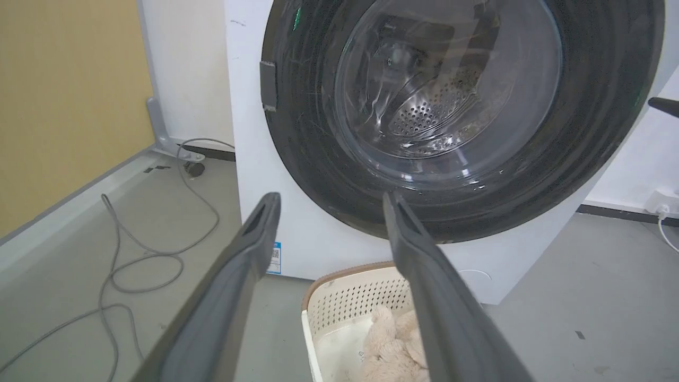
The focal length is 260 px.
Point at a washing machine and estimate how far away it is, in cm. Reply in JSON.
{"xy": [460, 102], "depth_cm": 40.2}
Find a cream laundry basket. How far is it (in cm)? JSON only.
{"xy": [347, 292], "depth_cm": 51.8}
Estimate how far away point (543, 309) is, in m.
0.649
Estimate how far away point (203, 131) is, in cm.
100.6
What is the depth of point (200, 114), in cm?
96.9
